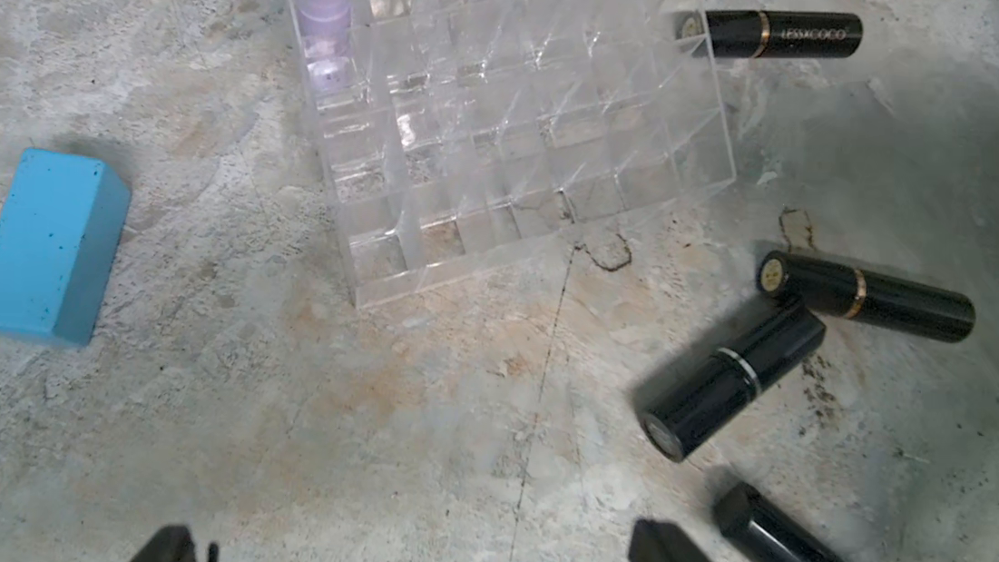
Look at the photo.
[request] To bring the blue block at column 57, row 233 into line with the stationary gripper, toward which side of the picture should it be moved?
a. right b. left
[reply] a. right
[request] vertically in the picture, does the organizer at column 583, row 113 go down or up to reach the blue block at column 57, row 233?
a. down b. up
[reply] a. down
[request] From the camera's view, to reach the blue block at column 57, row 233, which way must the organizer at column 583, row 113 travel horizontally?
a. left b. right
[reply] a. left
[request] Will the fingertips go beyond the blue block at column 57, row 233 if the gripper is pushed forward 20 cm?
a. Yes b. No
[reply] a. Yes
